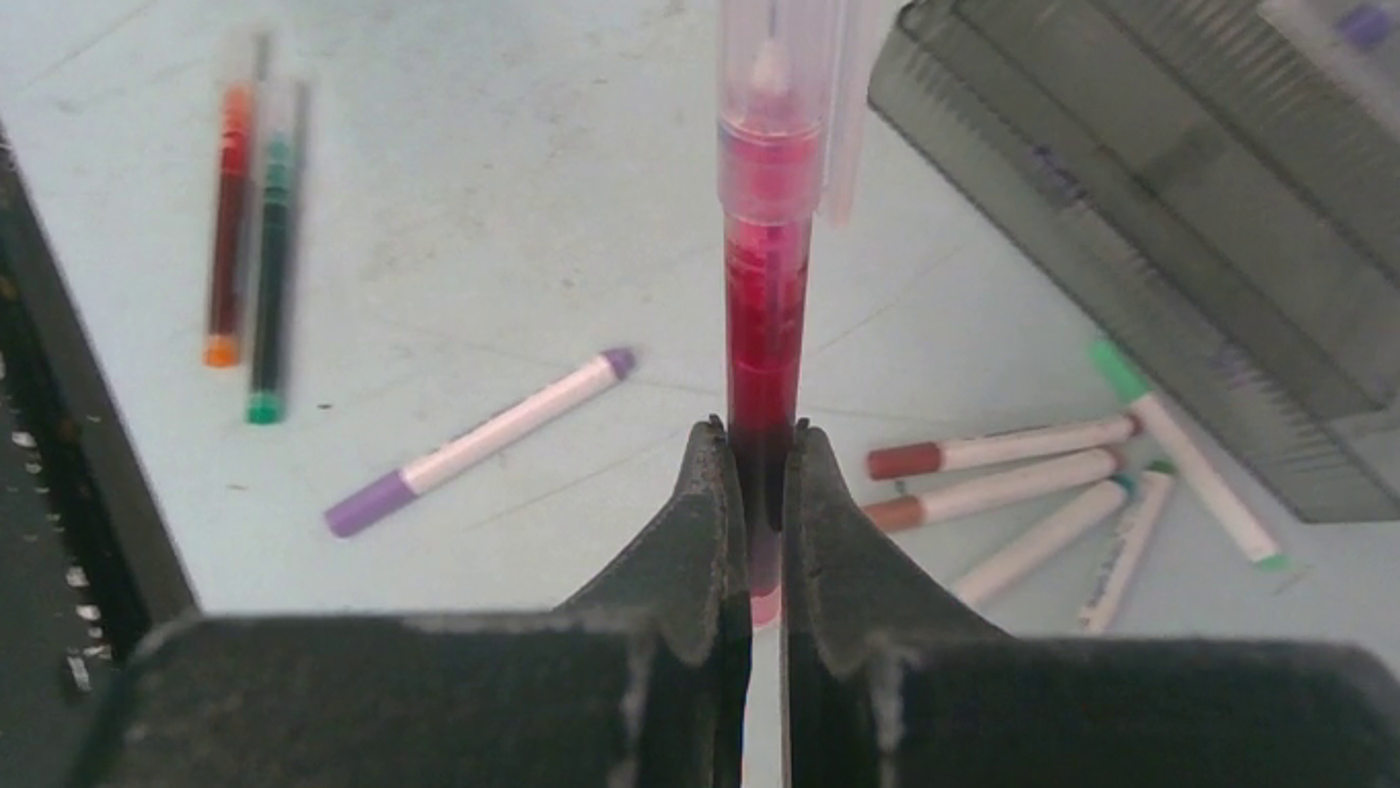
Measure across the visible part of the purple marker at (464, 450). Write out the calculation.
Physical span ≈ 12.7 cm
Edges: (329, 528), (632, 354)
Apparent span = √((632 - 329)² + (528 - 354)²) = 349 px
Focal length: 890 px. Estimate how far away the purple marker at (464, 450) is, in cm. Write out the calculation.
Depth = focal length × physical span / apparent span = 890 × 12.7 / 349 = 32.4 cm
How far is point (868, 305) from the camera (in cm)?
38.5
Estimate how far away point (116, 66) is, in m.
0.354
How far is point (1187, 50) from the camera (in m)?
0.294
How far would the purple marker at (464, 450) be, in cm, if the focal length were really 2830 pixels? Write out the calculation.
Depth = focal length × physical span / apparent span = 2830 × 12.7 / 349 = 103.0 cm
